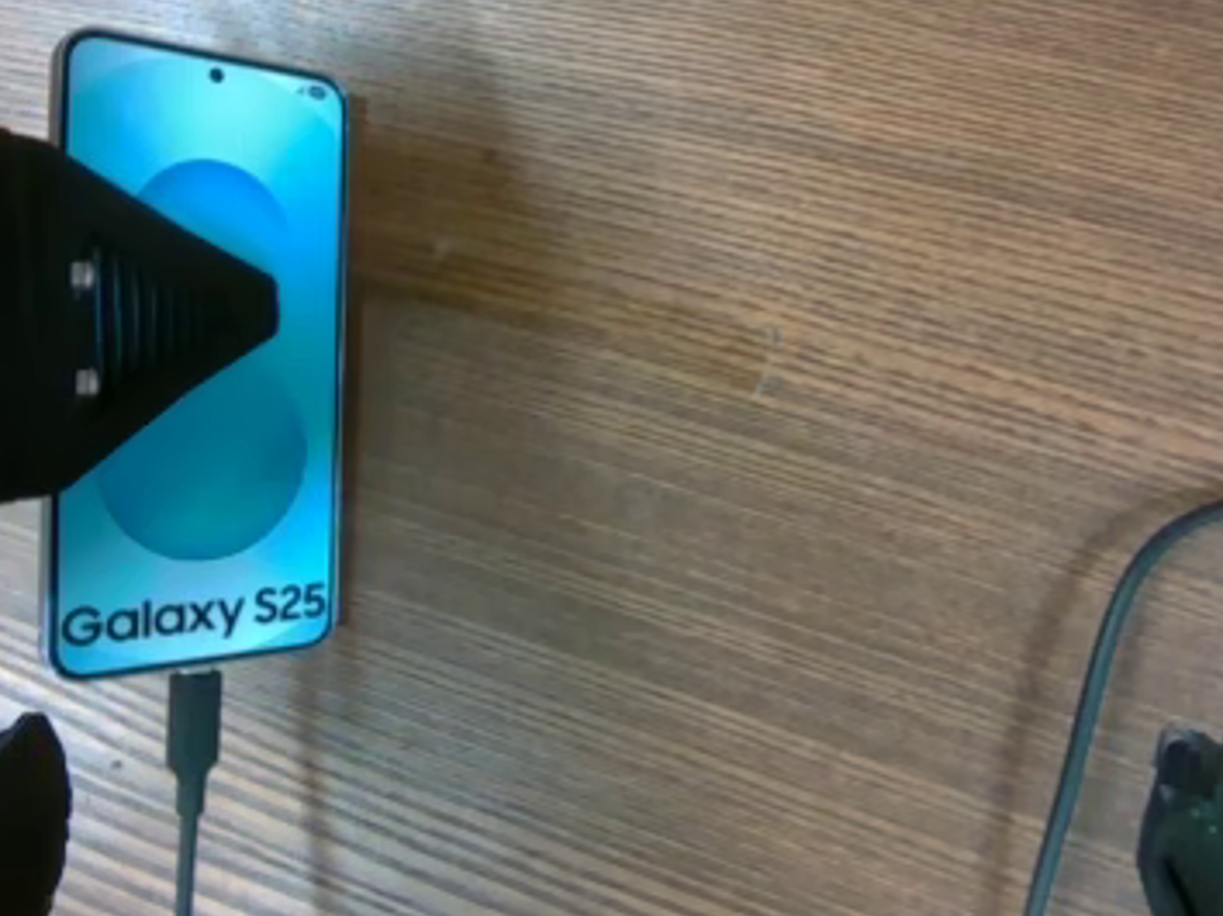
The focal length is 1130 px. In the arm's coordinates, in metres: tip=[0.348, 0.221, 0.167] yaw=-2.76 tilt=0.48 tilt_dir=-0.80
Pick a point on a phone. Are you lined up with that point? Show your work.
Phone: pixel (191, 537)
Going straight down, the gripper lands at: (752, 535)
Gap right in the picture ≈ -0.127 m
Gap up in the picture ≈ -0.001 m
Picture right, in the arm's axes = (cos(yaw), sin(yaw)) = (cos(-2.76), sin(-2.76)) = (-0.928, -0.372)
Picture up, in the arm's axes = (-sin(yaw), cos(yaw)) = (0.372, -0.928)
Move = gap right * picture right + gap up * picture up = -0.127 * (-0.928, -0.372) + (-0.001) * (0.372, -0.928) = (0.117, 0.048) m
Target = tip + move = (0.348, 0.221) + (0.117, 0.048) = (0.465, 0.269) m
Distance to move = sqrt(0.117^2 + 0.048^2) = 0.126 m
Lined up (within 0.02 m)? 0.126 >= 0.02, so no
